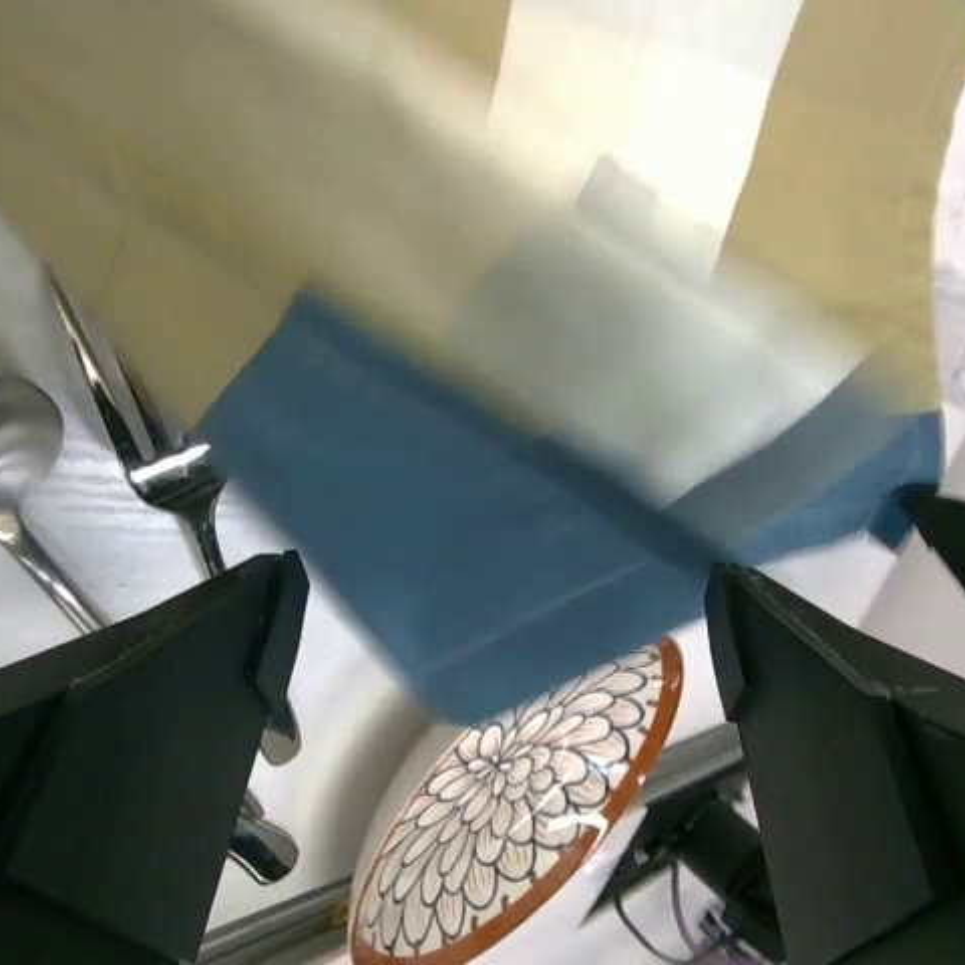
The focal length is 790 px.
**From the camera's view, which way should the gripper move to get away from the fork at 167,471: right or left?**
right

**If a hook dragged the fork at 167,471 horizontally until it lined up with the picture's centre, would it move right or left?**
right

